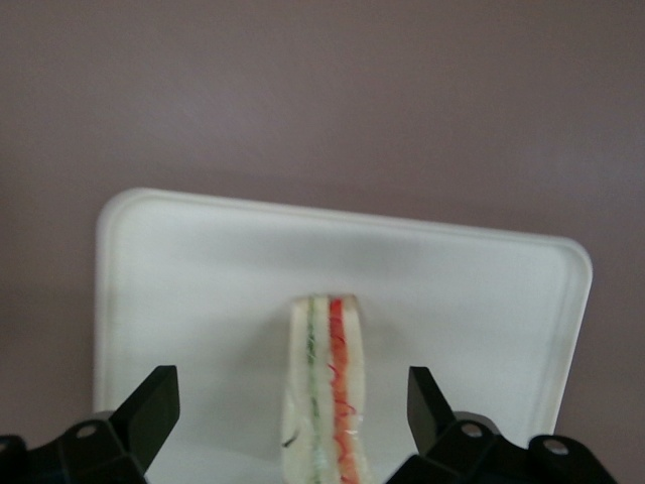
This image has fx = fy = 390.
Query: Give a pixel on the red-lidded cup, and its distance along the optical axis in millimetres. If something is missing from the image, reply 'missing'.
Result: missing
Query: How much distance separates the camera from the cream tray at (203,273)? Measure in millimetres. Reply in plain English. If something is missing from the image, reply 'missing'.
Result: 292 mm from the camera.
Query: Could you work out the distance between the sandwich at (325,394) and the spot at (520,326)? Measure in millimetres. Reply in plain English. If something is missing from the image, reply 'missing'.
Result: Around 171 mm.
